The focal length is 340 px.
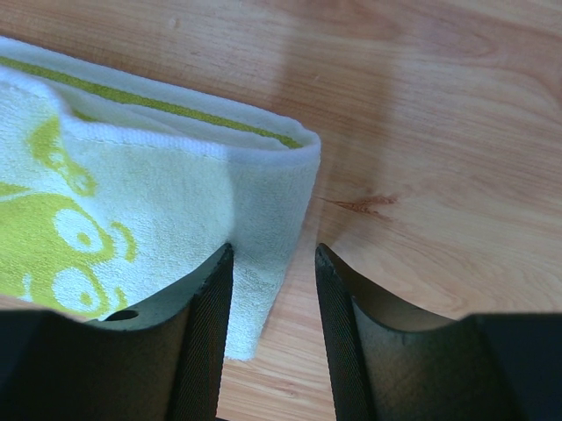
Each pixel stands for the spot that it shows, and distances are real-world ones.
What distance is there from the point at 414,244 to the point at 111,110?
127mm

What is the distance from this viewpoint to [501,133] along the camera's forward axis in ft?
0.369

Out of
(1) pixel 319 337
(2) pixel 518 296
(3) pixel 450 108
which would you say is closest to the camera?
(3) pixel 450 108

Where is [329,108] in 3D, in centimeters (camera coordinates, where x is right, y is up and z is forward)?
(1.8, 3.5, 11.7)

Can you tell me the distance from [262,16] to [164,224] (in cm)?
8.6

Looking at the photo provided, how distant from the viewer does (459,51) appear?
0.102 m

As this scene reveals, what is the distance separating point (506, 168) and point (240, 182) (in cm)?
9.5

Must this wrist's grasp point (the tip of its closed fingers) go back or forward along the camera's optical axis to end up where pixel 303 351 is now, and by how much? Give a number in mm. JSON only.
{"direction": "forward", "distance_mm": 39}

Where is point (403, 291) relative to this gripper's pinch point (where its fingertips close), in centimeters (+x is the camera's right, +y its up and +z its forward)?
(5.9, -1.7, 0.6)

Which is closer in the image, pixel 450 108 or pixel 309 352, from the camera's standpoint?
pixel 450 108

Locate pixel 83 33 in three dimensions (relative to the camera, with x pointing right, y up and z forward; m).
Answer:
(-0.066, 0.060, 0.115)

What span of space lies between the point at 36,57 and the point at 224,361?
0.583ft

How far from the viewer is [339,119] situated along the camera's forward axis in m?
0.118

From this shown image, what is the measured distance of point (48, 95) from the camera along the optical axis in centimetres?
11.8

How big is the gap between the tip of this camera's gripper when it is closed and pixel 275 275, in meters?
0.009

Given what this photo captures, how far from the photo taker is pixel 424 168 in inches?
4.84

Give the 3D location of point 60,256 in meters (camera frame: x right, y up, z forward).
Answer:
(-0.101, -0.022, 0.157)

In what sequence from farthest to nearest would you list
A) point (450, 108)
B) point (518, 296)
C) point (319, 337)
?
point (319, 337) > point (518, 296) > point (450, 108)

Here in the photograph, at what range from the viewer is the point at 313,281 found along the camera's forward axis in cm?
15.9

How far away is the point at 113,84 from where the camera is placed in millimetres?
119

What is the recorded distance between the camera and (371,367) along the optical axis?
6.3 centimetres

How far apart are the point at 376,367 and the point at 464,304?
0.116 metres

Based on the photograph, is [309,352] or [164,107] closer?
[164,107]

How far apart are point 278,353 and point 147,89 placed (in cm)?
15.2

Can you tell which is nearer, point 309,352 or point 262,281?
point 262,281

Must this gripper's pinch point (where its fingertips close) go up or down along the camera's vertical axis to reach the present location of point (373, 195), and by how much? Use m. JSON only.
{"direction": "up", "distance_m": 0.026}

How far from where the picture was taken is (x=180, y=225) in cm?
14.1
